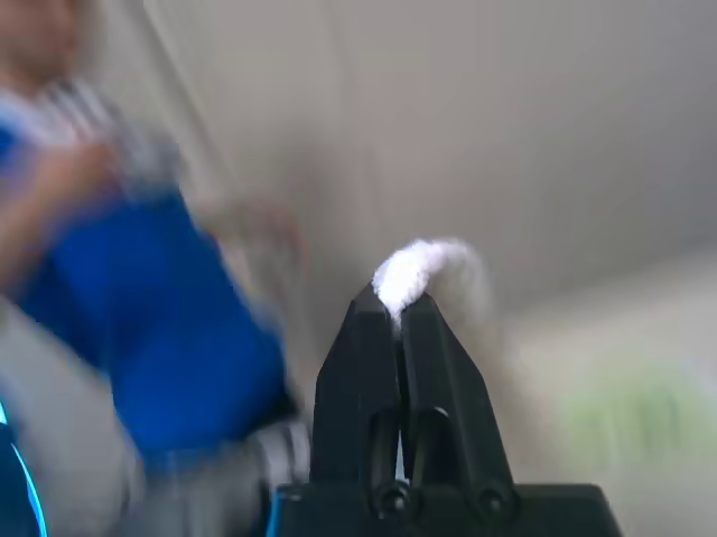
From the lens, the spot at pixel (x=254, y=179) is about 0.79 metres away.
